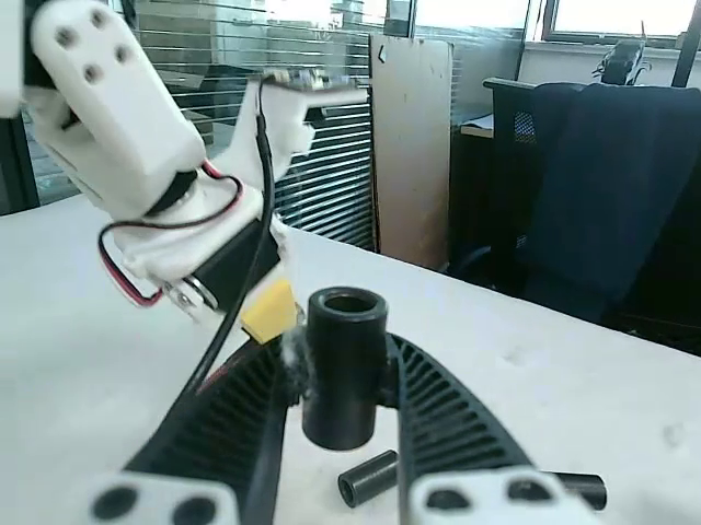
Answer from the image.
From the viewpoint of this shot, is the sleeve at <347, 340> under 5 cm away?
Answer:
no
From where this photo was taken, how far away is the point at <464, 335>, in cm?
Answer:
43.9
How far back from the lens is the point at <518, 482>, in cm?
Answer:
8.0
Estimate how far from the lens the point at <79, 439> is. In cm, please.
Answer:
30.1
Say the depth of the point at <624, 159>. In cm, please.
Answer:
47.9
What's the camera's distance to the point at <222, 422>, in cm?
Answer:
9.5
